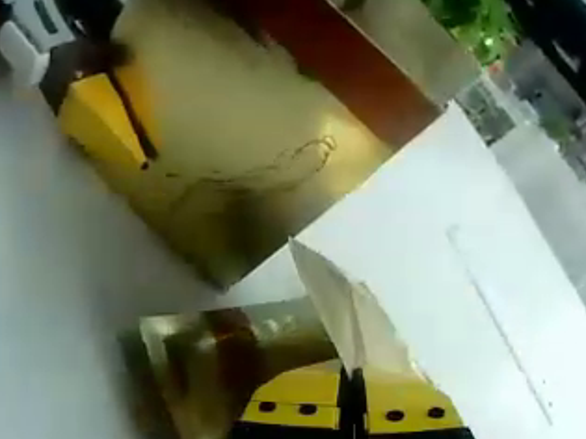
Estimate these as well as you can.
Is the gap between the camera and the surface at (577, 6) smaller than 3000mm? Reply YES or NO. NO
Give me the depth of the surface at (532, 337). From the viewpoint of this photo, the surface at (532, 337) is 455mm away.
Is the surface at (108, 423) out past 70mm from the camera? Reply YES or NO. YES
The surface at (516, 121) or the surface at (66, 242): which one is farther away from the camera? Comparing how far the surface at (516, 121) and the surface at (66, 242) are from the camera, the farther is the surface at (516, 121).
I want to know how far the surface at (516, 121) is from the surface at (395, 175). The direct distance between the surface at (516, 121) and the surface at (395, 175) works out to 3092mm.
Which is at a greater distance from the camera, the surface at (395, 175) or the surface at (499, 177)? When the surface at (395, 175) and the surface at (499, 177) are compared by camera distance, the farther is the surface at (499, 177).
